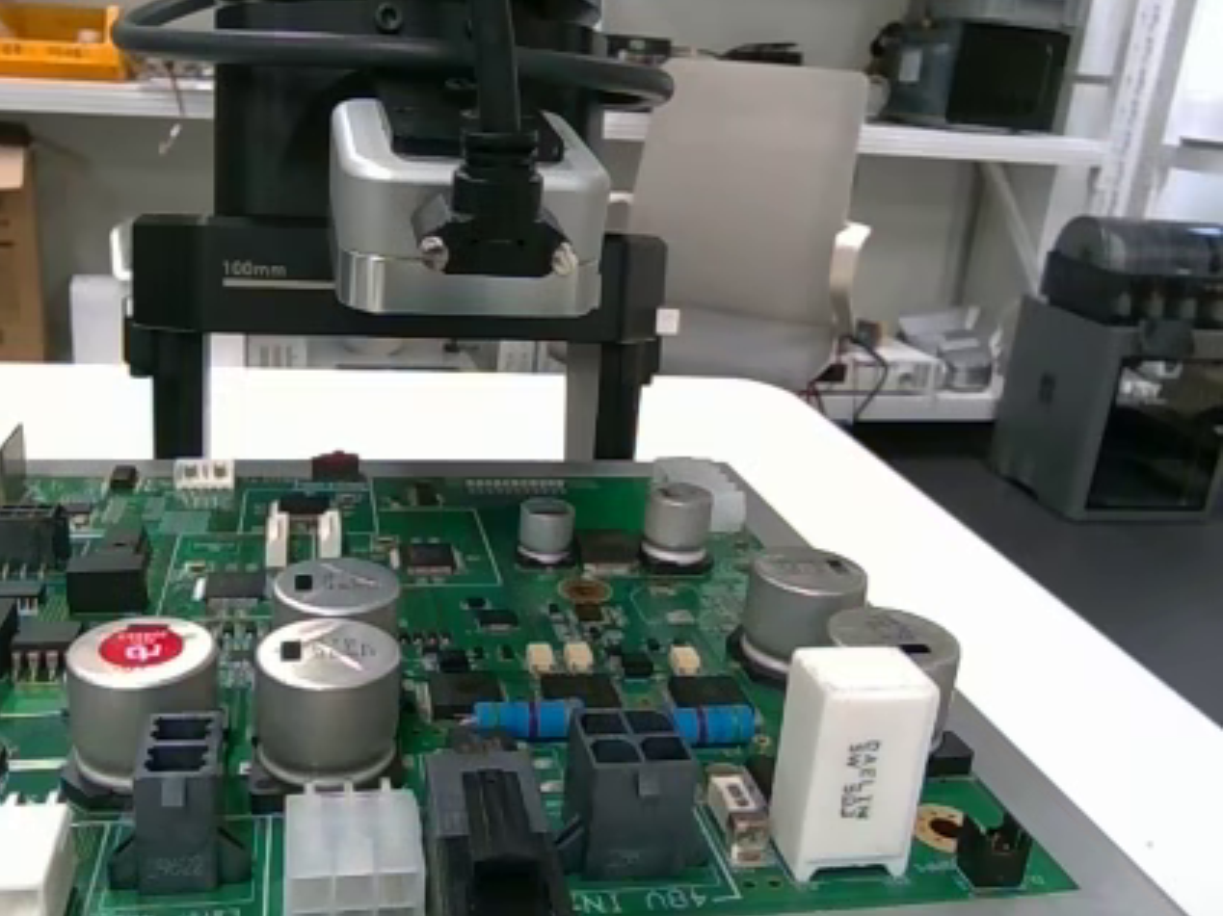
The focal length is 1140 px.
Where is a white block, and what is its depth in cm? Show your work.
Location: (854, 752)
Opposite edges: (839, 865), (869, 647)
Apparent size = sqrt((869 - 839)^2 + (865 - 647)^2) = 220 px
True size ≈ 2.6 cm
Distance from the camera = focal length * true size / apparent size = 1140 * 2.6 / 220 = 13.5 cm
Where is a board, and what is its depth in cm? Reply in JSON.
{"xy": [484, 527], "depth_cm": 22.9}
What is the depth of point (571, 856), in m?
0.13
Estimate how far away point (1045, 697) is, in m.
0.48
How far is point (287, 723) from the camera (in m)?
0.14
